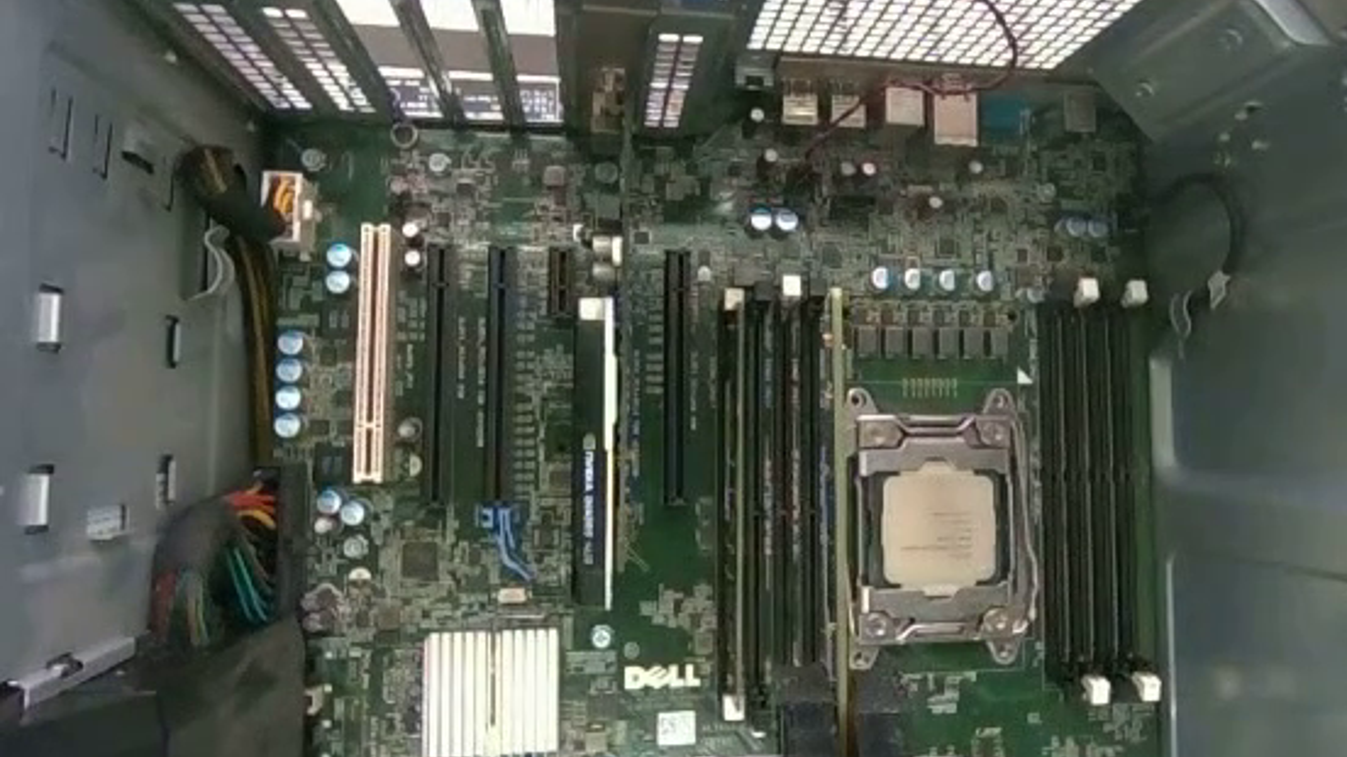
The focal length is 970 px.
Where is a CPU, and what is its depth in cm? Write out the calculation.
Position in the image: (940, 526)
Endpoints: (938, 462), (938, 594)
Size in the image = 594 − 462 = 132 px
Actual size ≈ 4.8 cm
Distance from the camera = focal length × actual size ÷ size in the image = 970 × 4.8 ÷ 132 = 35.3 cm
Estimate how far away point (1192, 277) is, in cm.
35.9
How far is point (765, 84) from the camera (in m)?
0.338
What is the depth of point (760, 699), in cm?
33.8
